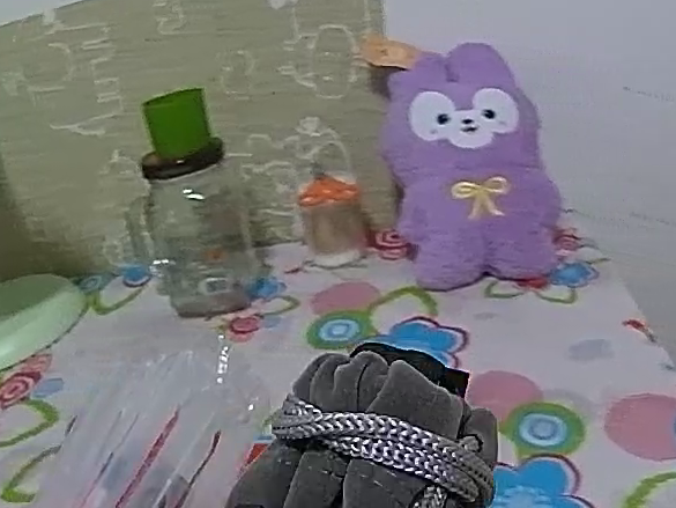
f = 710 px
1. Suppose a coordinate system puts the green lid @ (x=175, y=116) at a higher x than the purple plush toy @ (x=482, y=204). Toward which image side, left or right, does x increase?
left
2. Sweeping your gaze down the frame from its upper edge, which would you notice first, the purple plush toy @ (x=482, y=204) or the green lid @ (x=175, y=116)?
the green lid
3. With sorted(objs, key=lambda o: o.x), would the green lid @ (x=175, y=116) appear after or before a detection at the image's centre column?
before
